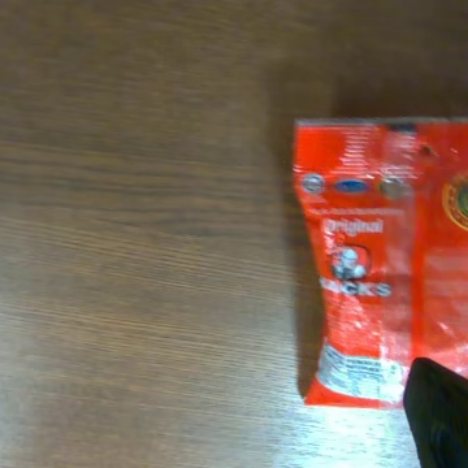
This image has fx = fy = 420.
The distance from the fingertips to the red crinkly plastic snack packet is 13.8 centimeters.
